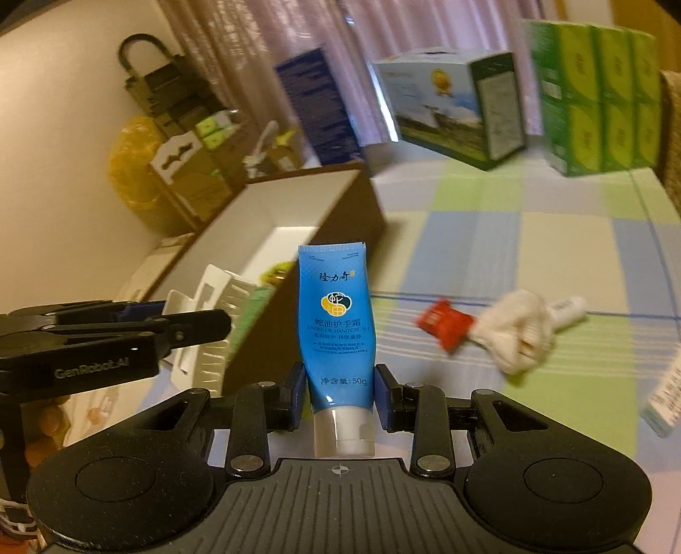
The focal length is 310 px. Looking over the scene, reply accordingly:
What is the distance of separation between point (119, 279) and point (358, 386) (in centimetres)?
179.9

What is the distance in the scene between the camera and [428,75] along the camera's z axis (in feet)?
1.465

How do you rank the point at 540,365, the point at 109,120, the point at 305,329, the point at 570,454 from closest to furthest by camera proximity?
the point at 570,454 → the point at 305,329 → the point at 540,365 → the point at 109,120

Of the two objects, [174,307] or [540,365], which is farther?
[540,365]

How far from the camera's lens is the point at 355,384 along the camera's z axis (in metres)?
0.134

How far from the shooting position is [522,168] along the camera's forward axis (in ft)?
1.541

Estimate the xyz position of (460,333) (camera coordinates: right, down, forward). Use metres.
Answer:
(0.122, 0.040, 0.306)

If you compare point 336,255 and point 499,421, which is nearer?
point 499,421

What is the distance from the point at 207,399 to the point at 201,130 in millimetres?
1633

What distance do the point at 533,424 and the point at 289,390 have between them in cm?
7.9

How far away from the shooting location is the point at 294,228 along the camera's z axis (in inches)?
23.01

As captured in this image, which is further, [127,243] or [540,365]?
[127,243]

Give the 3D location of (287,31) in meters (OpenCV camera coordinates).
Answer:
(-0.264, -1.325, 1.189)

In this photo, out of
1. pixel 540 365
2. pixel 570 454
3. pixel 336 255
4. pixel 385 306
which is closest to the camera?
pixel 570 454

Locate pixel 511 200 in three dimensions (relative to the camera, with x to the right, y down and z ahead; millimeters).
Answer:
(267, -145, 428)

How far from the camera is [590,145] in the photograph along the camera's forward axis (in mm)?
358

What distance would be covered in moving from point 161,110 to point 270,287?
5.607 ft

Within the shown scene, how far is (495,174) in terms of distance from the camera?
0.485 metres

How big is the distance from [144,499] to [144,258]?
1879 mm

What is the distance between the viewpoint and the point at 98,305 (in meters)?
0.169

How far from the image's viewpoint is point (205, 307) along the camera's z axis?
18.9cm

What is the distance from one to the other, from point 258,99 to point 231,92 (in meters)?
0.216

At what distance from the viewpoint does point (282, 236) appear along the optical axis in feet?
1.910
